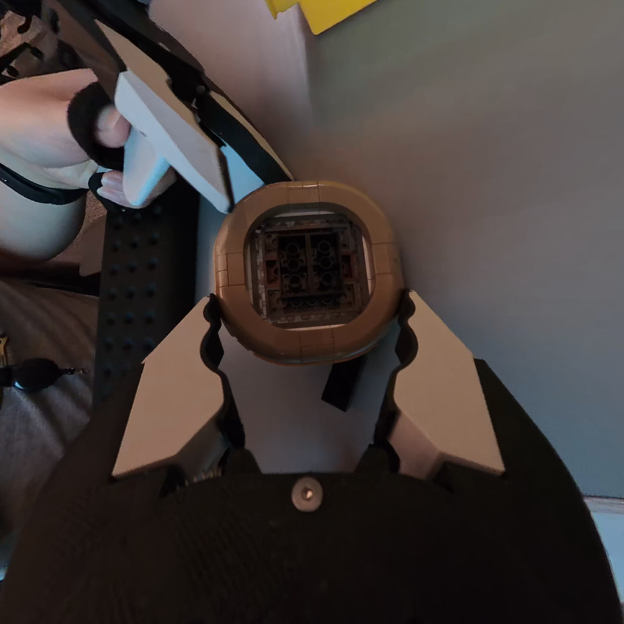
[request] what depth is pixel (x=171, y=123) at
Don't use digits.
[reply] One hundred eight millimetres.
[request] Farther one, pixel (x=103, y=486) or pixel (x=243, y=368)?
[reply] Pixel (x=243, y=368).
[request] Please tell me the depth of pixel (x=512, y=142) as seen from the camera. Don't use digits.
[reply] One hundred thirty-seven millimetres.
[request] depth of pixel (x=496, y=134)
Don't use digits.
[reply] One hundred forty millimetres.
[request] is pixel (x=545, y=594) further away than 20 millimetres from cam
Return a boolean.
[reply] True
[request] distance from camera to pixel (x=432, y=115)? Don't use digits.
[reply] One hundred fifty-four millimetres.
